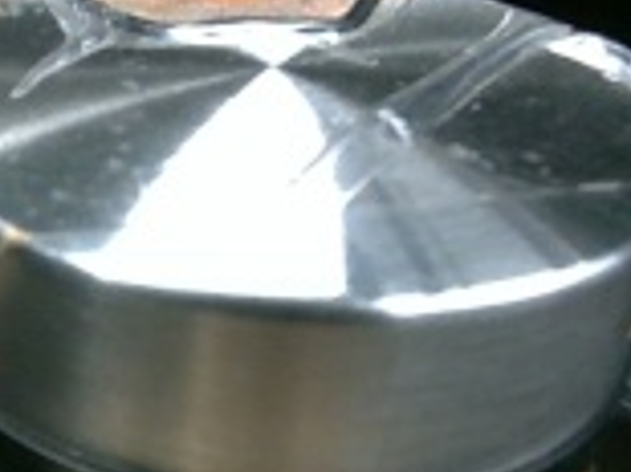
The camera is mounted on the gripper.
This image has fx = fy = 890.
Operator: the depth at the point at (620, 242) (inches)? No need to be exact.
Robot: ~3 inches
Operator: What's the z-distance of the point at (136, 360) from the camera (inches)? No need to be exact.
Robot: ~2 inches
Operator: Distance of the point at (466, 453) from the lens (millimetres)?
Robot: ~67 millimetres
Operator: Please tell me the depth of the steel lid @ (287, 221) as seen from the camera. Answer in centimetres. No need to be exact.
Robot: ~6 centimetres
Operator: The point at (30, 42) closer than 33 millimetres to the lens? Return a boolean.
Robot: false
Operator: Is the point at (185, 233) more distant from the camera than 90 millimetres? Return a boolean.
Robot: false
